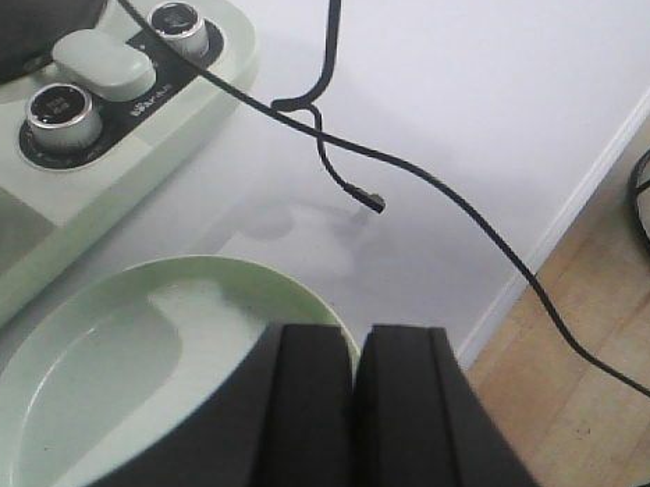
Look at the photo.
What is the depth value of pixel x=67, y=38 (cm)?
About 36.3 cm.
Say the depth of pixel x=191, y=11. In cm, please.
About 39.5 cm.
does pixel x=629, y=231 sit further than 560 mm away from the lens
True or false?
True.
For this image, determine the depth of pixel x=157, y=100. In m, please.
About 0.384 m.
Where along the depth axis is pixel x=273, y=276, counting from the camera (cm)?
About 37.6 cm.
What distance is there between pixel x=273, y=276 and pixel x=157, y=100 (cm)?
About 11.8 cm.
